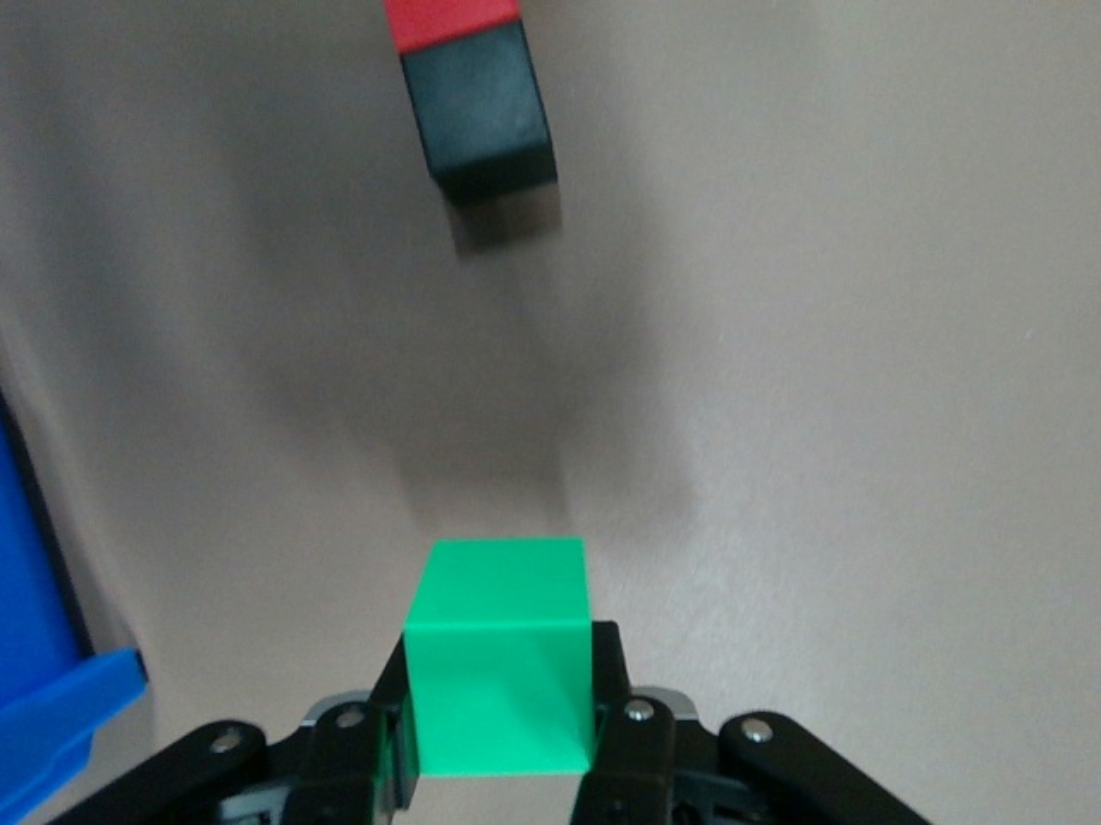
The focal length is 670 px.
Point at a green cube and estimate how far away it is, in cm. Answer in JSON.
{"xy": [499, 626], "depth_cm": 12.1}
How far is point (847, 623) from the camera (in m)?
0.21
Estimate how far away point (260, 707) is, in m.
0.23
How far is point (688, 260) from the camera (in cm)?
21.1
